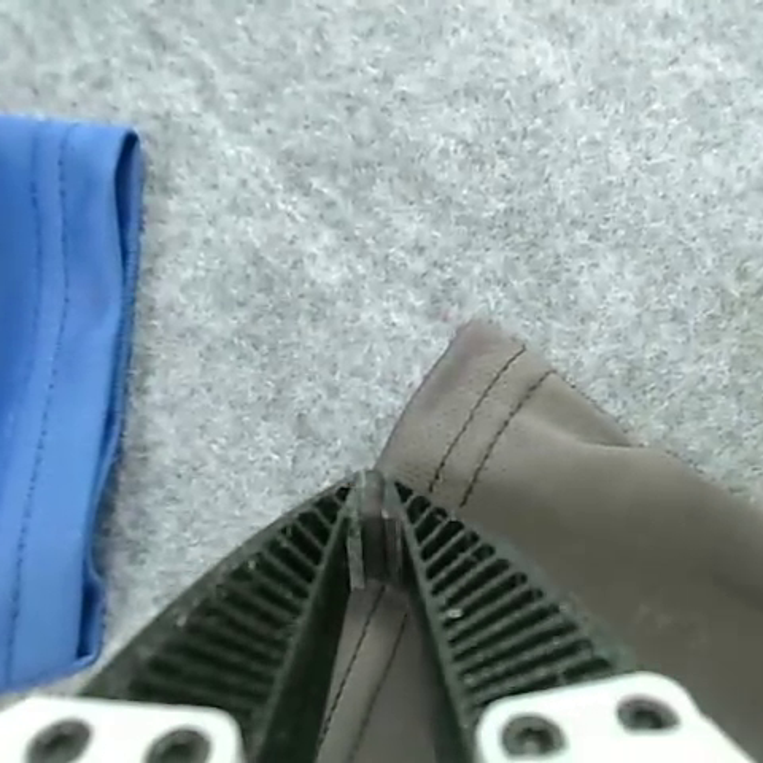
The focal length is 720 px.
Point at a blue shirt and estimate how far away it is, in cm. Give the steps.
Pixel: (11, 382)
Opposite edges: (33, 118), (33, 685)
Apparent size = 685 - 118 = 567 px
Real size ~ 10.3 cm
Depth = focal length * real size / apparent size = 720 * 10.3 / 567 = 13.1 cm
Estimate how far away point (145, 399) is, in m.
0.142
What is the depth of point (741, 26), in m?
0.152
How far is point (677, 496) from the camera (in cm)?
13.8
